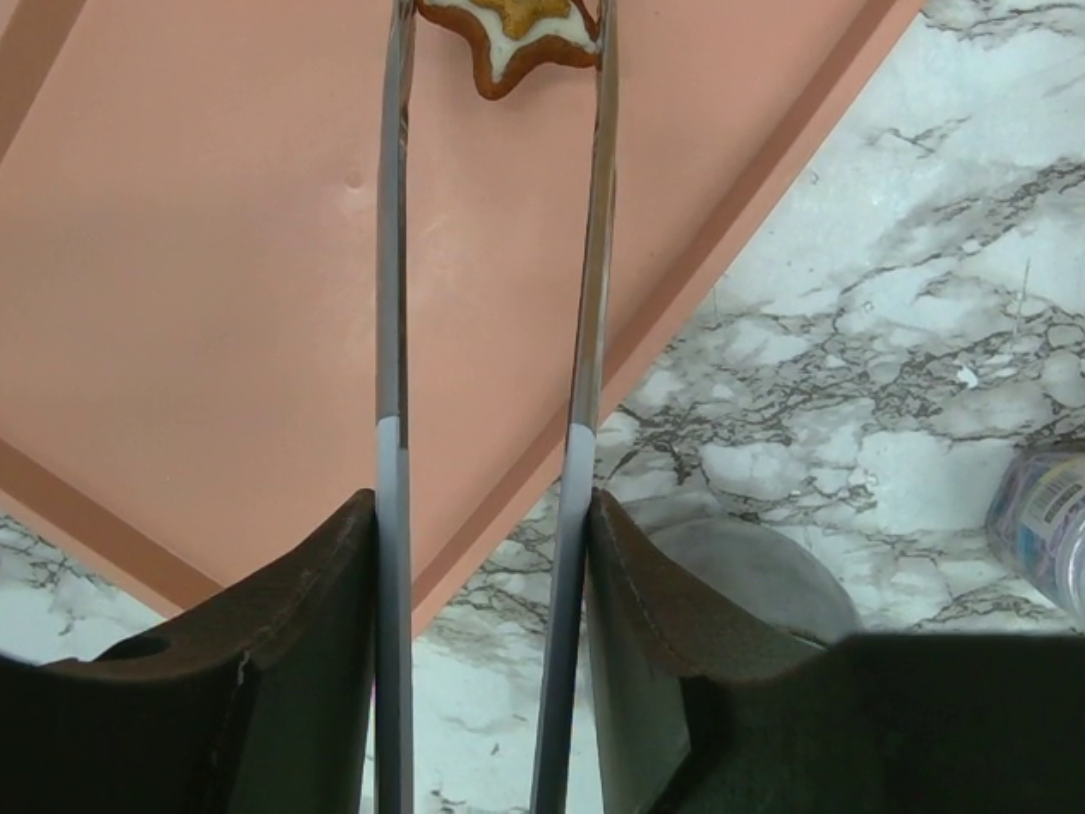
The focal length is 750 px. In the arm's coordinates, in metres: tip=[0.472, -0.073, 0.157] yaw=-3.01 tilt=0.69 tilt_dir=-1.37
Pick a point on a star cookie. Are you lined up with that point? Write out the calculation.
Star cookie: pixel (508, 26)
Where the gripper would land if it went straight down: (517, 401)
Offset right in the image: about 0.002 m
Offset up in the image: about 0.106 m
Image right, in the arm's axes = (cos(yaw), sin(yaw)) = (cos(-3.01), sin(-3.01)) = (-0.991, -0.131)
Image up, in the arm's axes = (-sin(yaw), cos(yaw)) = (0.131, -0.991)
Move = offset right * image right + offset up * image up = 0.002 * (-0.991, -0.131) + 0.106 * (0.131, -0.991) = (0.012, -0.105) m
Target = tip + move = (0.472, -0.073) + (0.012, -0.105) = (0.484, -0.178) m
Distance to move = sqrt(0.012^2 + (-0.105)^2) = 0.106 m
Lined up (within 0.02 m)? 0.106 >= 0.02, so no
